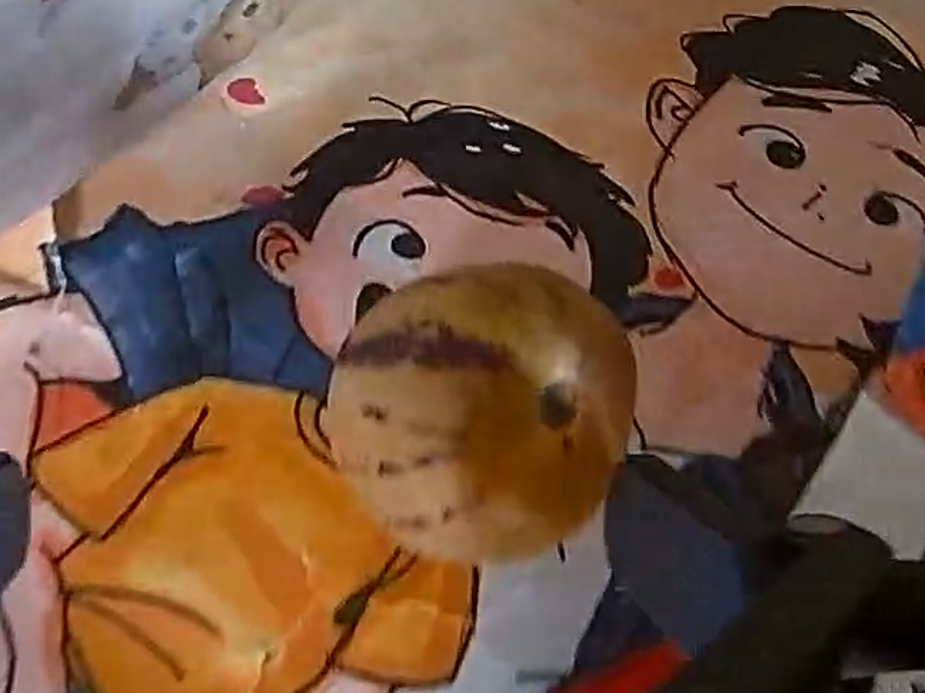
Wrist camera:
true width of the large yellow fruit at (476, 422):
4.8 cm
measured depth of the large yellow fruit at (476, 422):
14.9 cm
